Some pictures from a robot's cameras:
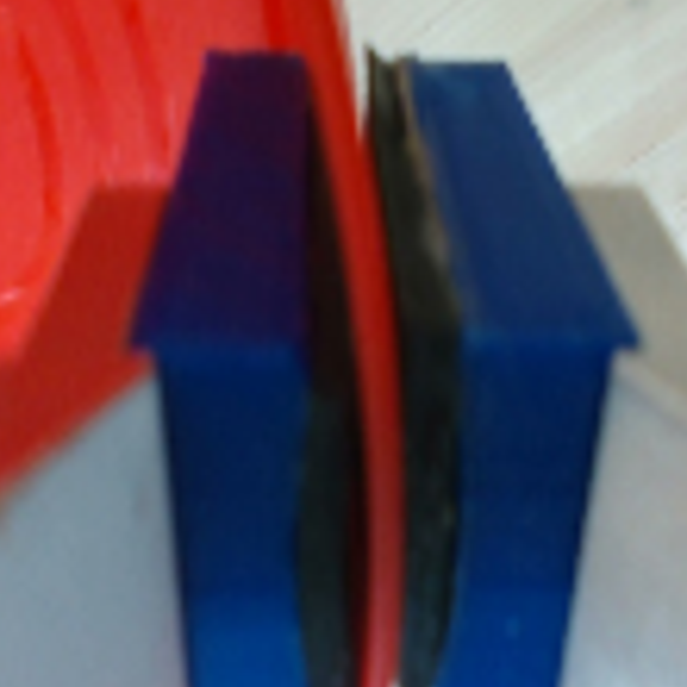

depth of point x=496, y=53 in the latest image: 22.1 centimeters
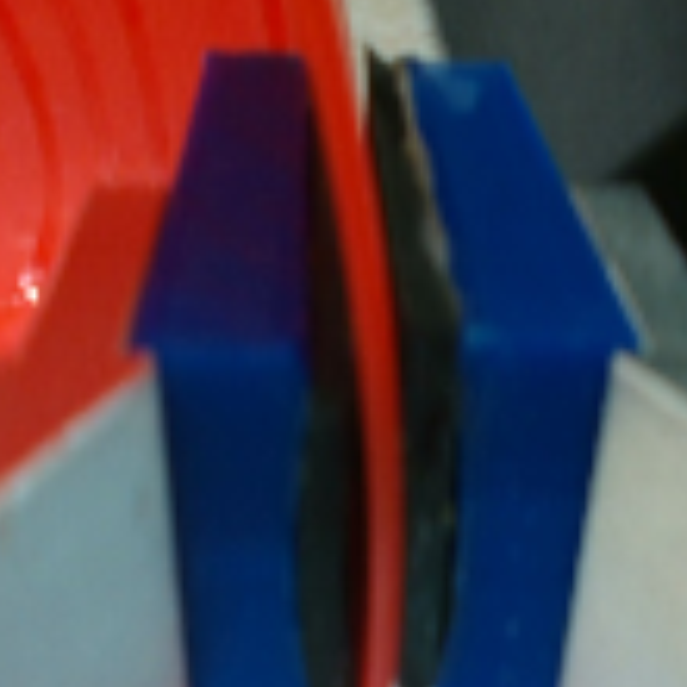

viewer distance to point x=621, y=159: 40.0 centimeters
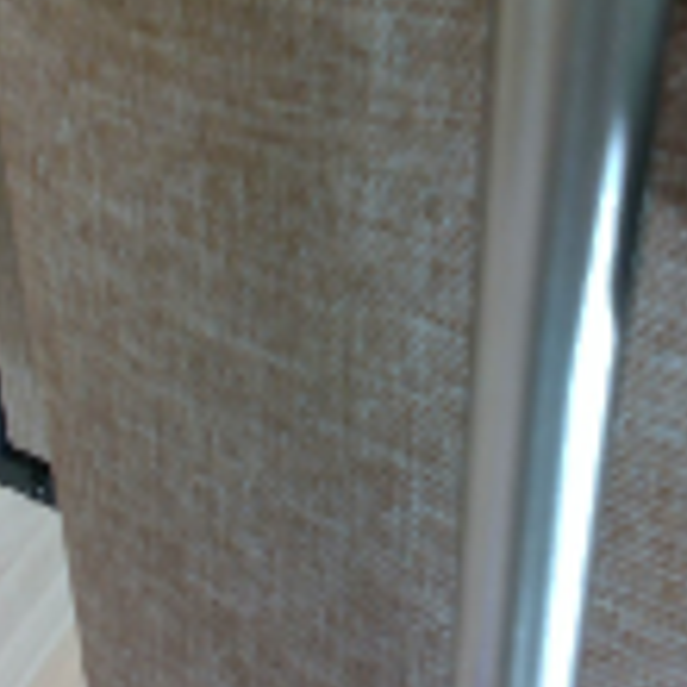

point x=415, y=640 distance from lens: 11.8 centimeters
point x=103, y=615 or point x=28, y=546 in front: point x=103, y=615
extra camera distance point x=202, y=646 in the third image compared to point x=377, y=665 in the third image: 2.0 centimeters
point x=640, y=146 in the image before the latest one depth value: 40.1 centimeters
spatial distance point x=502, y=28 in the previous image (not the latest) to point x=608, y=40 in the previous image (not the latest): 5.6 centimeters
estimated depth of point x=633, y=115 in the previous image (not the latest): 39.8 centimeters
